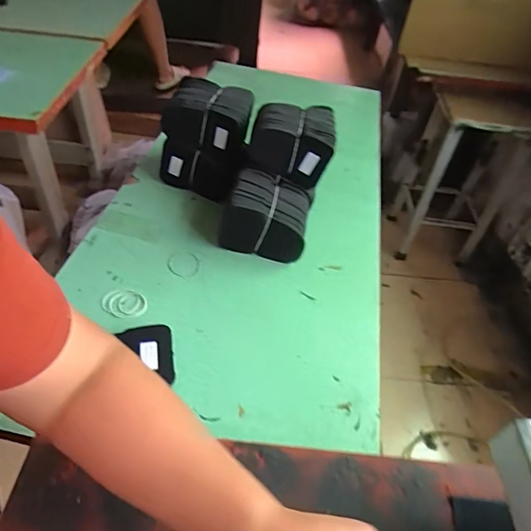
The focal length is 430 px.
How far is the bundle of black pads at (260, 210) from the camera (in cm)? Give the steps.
Edge pixels: (225, 205), (306, 225)
Actual size: about 15.0 cm
Size in pixels = sqrt((306 - 225)^2 + (225 - 205)^2) = 83 px
Distance = focal length * actual size / size in pixels = 430 * 15.0 / 83 = 77.7 cm
